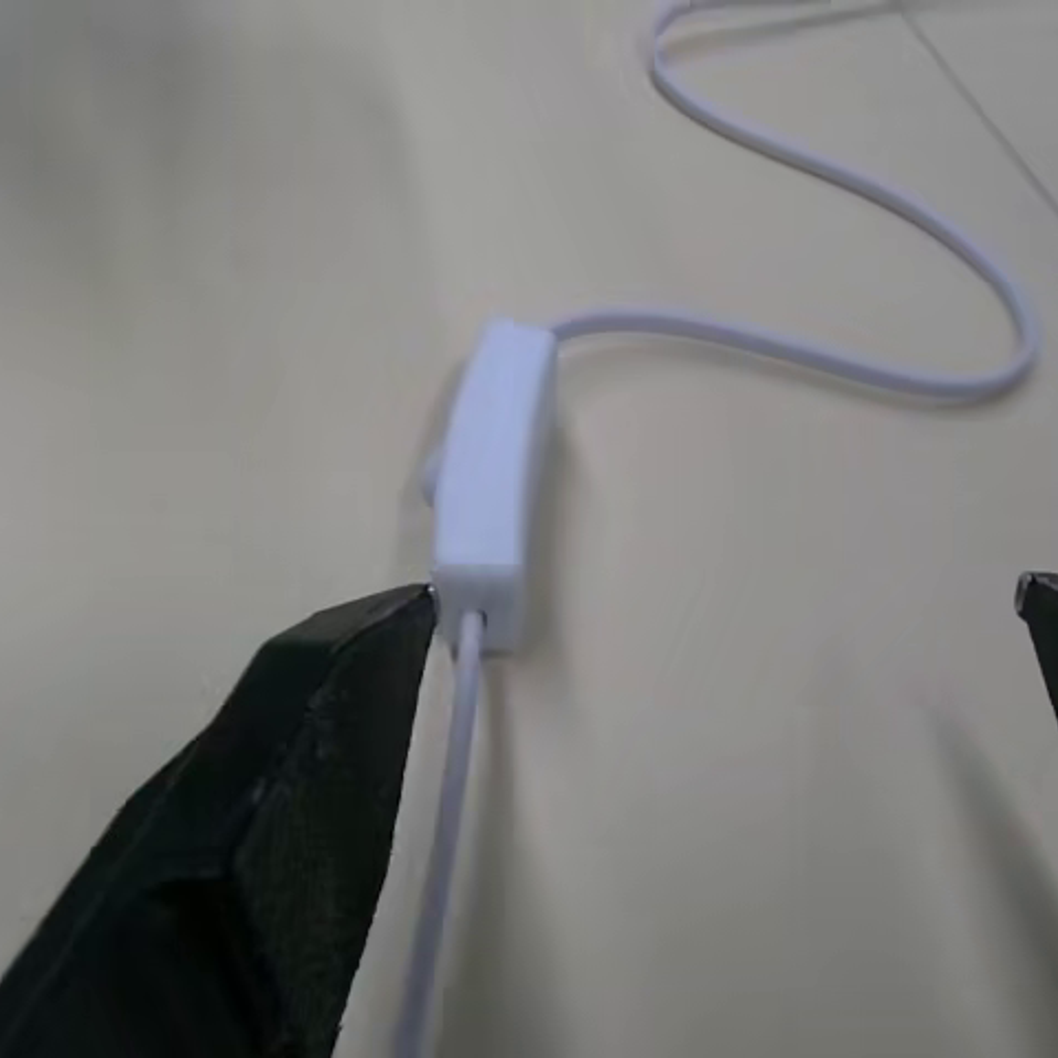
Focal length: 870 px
Looking at the picture, what's the actual width of the small white oblong plastic switch? Give it in centimeters. Just the number.
Answer:
1.7
Depth reading at the small white oblong plastic switch? Give it in centimeters. Just the number.
Answer:
15.6
